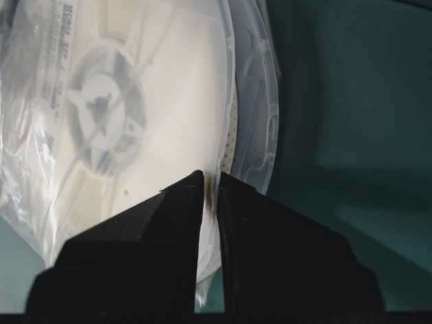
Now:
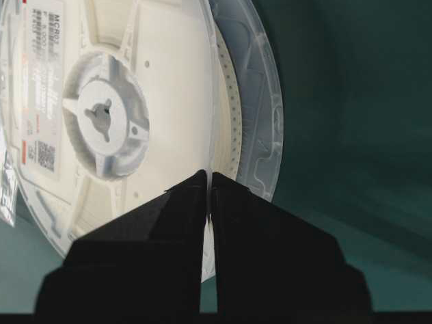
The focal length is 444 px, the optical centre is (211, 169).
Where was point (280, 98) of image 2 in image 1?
moved
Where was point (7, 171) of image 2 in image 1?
out of view
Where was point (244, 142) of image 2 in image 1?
moved
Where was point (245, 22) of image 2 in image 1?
moved
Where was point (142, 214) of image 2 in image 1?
on the gripper
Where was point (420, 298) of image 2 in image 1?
out of view
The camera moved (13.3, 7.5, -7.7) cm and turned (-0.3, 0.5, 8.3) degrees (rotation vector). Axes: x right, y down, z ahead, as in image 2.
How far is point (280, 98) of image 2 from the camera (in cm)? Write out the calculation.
In image 1: it moved, so can't triangulate
Depth ≈ 16.5 cm
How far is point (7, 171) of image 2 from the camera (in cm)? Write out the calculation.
In image 1: out of view, so can't triangulate
Depth ≈ 26.3 cm
